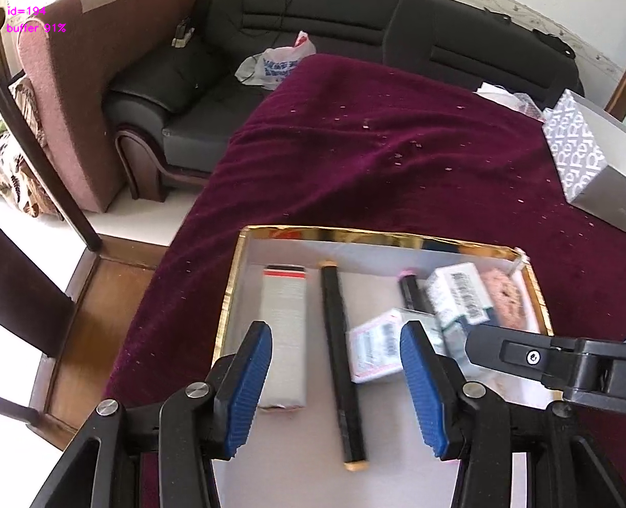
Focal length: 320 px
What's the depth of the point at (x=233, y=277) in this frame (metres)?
Seen from the camera, the point at (x=233, y=277) lies at a depth of 0.185m.

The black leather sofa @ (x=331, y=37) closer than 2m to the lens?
yes

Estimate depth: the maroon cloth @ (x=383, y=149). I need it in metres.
The z-distance from the camera to the maroon cloth @ (x=383, y=149) is 0.309m.

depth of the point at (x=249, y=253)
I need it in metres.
The point at (x=249, y=253) has a depth from the camera of 0.213m.

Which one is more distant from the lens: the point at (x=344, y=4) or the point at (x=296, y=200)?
As for the point at (x=344, y=4) and the point at (x=296, y=200), the farther away is the point at (x=344, y=4).

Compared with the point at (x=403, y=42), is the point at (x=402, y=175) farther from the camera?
no

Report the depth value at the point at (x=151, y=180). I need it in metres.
Measured from the camera, the point at (x=151, y=180) is 1.112m away.

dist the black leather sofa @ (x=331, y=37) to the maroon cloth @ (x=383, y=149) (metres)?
The vector from the black leather sofa @ (x=331, y=37) to the maroon cloth @ (x=383, y=149) has a length of 1.050m.

